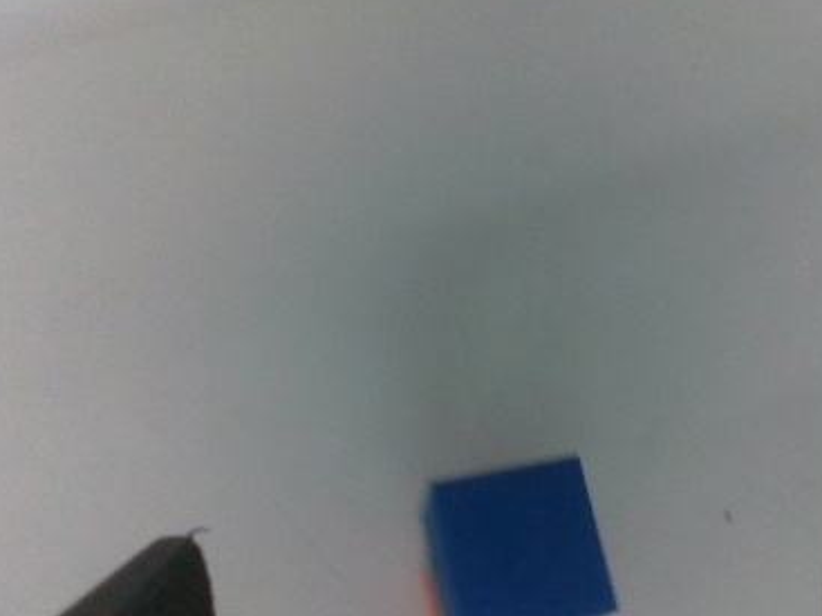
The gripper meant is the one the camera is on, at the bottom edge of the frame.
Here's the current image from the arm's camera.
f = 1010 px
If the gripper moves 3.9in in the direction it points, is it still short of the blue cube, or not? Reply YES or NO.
YES.
